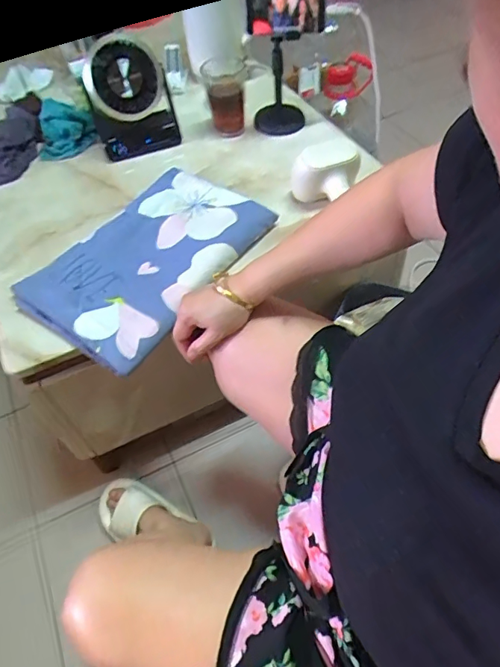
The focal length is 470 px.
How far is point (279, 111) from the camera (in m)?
0.932
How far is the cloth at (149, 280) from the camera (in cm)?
79.6
